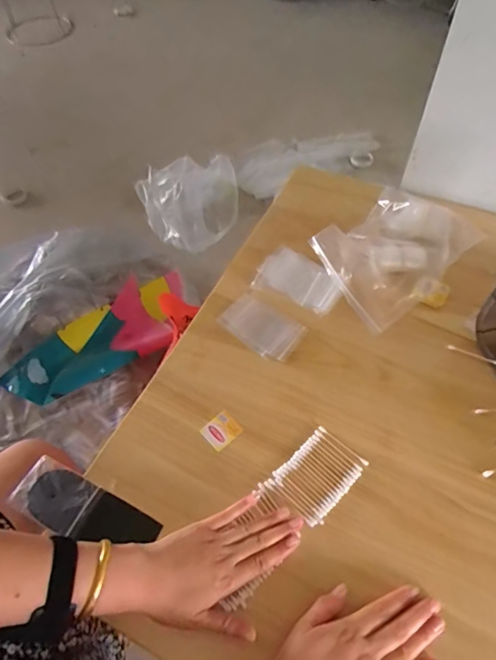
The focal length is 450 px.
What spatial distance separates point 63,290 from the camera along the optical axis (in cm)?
106.3

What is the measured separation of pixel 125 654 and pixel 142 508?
0.529 metres

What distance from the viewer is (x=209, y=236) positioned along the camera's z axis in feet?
4.760

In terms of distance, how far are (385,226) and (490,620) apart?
0.549 meters

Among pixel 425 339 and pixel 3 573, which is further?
pixel 425 339

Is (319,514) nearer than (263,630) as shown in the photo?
No

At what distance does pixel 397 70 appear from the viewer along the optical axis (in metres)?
2.241

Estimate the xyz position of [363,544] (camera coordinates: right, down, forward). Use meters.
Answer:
(0.126, 0.234, 0.486)

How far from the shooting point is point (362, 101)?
2.281 meters

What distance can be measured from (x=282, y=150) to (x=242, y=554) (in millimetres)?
1613

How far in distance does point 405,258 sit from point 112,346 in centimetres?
67.1

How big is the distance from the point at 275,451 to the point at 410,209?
0.442m

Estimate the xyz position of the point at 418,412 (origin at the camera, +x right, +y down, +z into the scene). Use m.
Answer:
(0.216, 0.105, 0.564)

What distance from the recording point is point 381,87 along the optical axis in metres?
2.274

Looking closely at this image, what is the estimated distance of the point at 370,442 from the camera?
54.7 cm

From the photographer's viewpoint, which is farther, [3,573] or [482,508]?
[482,508]

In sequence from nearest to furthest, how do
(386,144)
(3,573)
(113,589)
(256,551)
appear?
(3,573), (113,589), (256,551), (386,144)

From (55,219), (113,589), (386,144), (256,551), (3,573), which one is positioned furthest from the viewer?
(386,144)

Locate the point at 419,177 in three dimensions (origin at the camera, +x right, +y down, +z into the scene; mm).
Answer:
(299, -266, 777)

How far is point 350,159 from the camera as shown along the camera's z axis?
172.9 cm

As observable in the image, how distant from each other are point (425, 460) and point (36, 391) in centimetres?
85.3

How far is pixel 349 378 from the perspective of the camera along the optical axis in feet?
1.957

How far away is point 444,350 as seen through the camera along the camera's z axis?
0.607 metres
